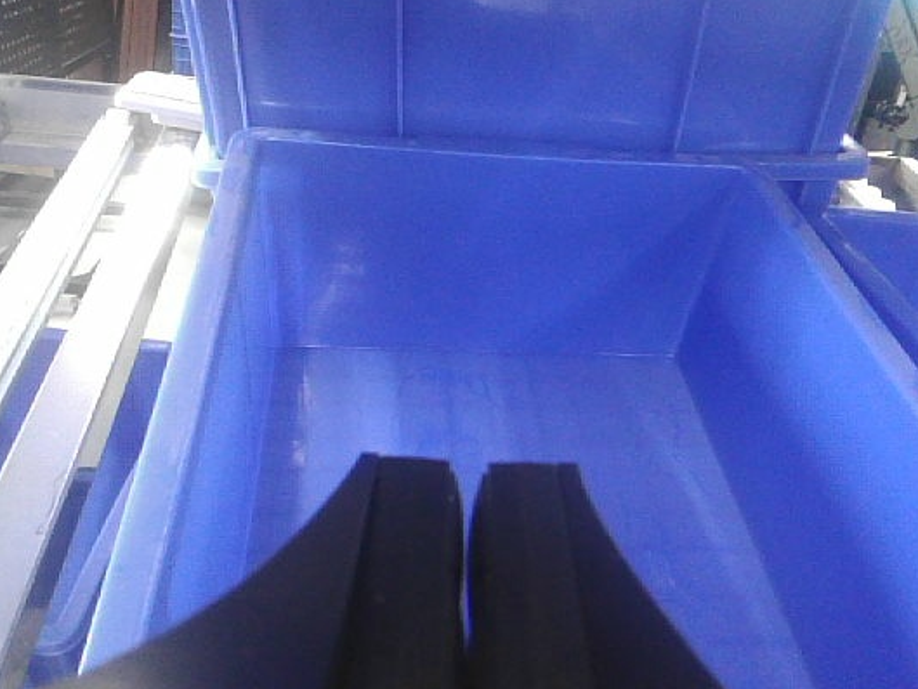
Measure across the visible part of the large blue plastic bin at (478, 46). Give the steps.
True size: about 43.2 cm
Opposite edges: (193, 46), (873, 46)
Size in the image = 873 - 193 = 680 px
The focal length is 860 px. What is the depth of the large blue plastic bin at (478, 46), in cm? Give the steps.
Depth = focal length * true size / size in the image = 860 * 43.2 / 680 = 54.6 cm
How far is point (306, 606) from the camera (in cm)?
8.0
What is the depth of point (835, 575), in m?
0.446
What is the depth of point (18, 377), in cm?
64.4
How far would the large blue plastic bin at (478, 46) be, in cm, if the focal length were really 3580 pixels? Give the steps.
Depth = focal length * true size / size in the image = 3580 * 43.2 / 680 = 227.4 cm
